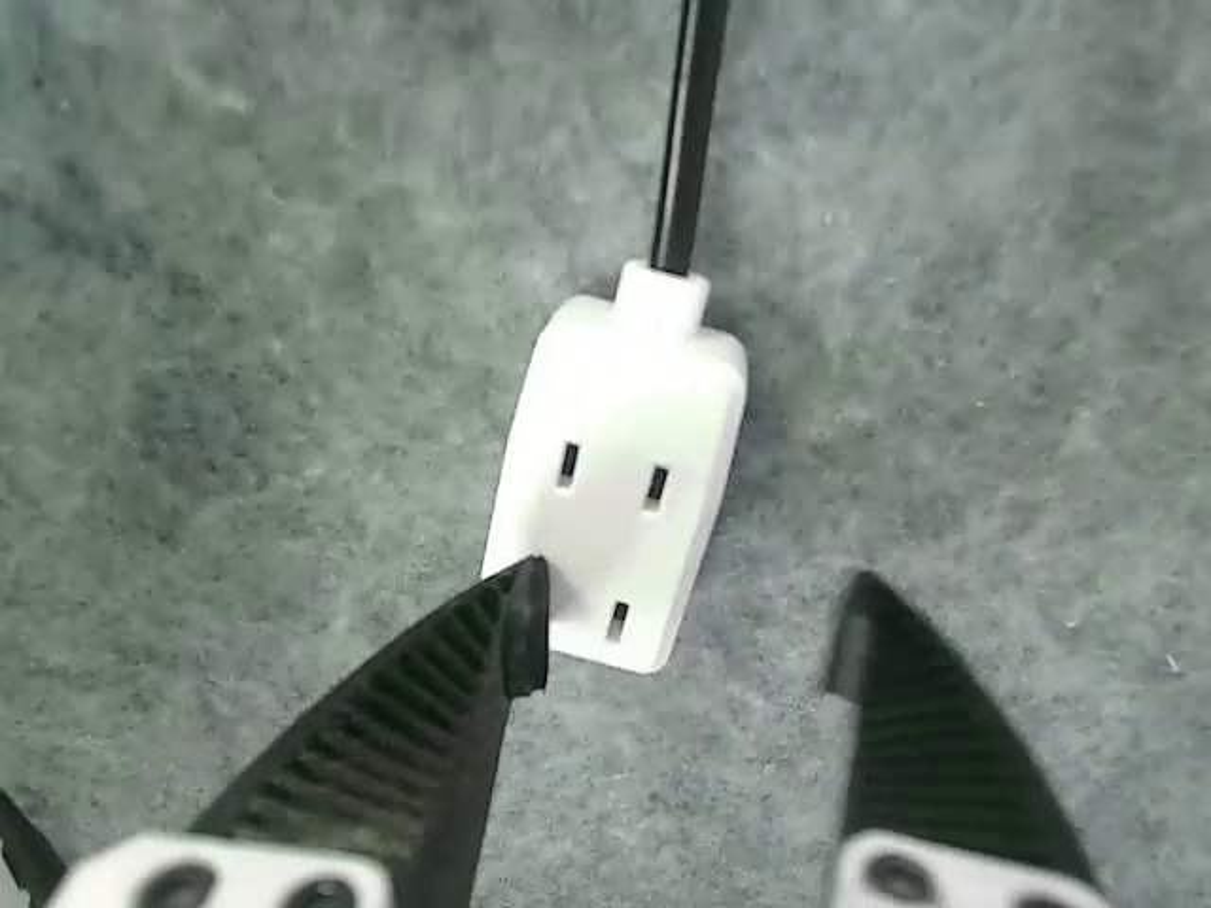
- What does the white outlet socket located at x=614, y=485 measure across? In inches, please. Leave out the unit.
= 1.3
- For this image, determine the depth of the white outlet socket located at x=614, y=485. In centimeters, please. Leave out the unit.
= 12.0
